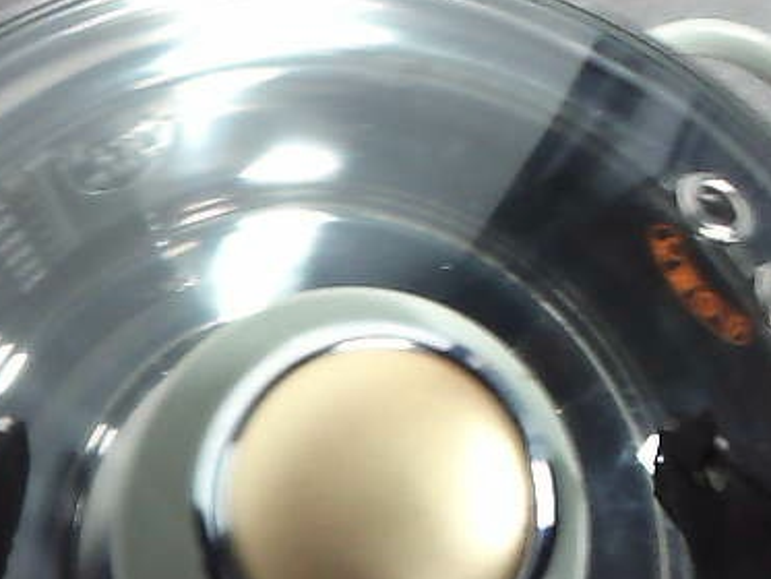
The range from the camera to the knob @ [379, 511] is 5 inches.
